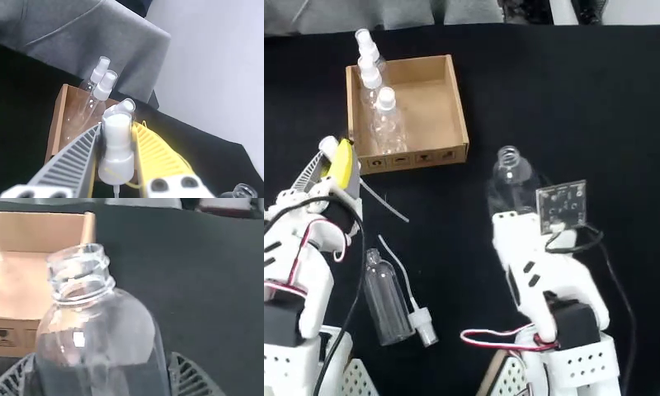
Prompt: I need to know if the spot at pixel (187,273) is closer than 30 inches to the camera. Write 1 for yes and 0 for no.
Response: 1

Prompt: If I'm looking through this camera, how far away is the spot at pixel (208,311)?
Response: About 12.5 inches.

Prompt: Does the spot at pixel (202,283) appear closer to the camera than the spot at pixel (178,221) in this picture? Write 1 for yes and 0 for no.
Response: 1

